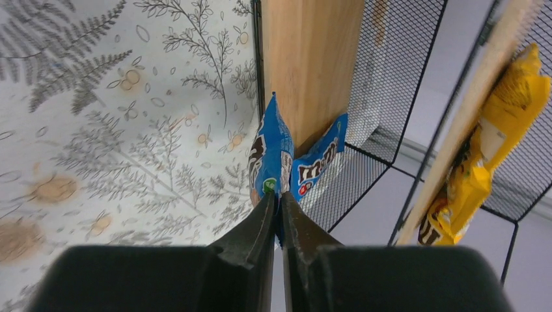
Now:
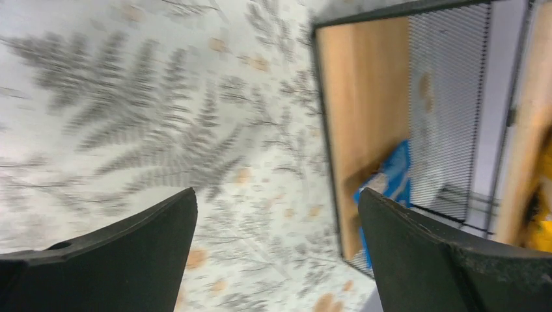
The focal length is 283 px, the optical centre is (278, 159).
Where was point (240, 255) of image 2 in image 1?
[134, 187]
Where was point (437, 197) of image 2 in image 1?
[370, 140]
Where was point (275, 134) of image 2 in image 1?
[185, 29]
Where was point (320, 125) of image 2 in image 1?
[251, 31]
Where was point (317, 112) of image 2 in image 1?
[249, 10]
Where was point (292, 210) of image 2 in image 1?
[207, 136]
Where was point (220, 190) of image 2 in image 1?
[95, 97]
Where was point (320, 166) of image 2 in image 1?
[247, 85]
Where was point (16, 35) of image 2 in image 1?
out of view
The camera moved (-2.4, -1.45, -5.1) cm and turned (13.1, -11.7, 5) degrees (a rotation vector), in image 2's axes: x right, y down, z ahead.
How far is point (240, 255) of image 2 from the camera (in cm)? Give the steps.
In image 1: (134, 187)
Lens distortion: small
Corrected for the turn = (134, 187) rotated by (-13.1, 11.7, -5) degrees = (201, 260)
Shift in x = 201 - 240 = -39 px
Pixels from centre = 201 - 278 = -77 px
Depth = (focal length · move right - pixels from centre · move ahead) / shift = (283 · (-2.4) - (-77) · (-5.1)) / (-39) = (-679.2 - 392.7) / (-39) = -1071.9 / (-39) = 27.5 cm
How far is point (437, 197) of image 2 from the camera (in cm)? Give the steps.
In image 1: (370, 140)
Lens distortion: small
Corrected for the turn = (370, 140) rotated by (-13.1, 11.7, -5) degrees = (441, 195)
Shift in x = 441 - 437 = 4 px, too small to triangulate
Estimated depth ≈ 57.1 cm
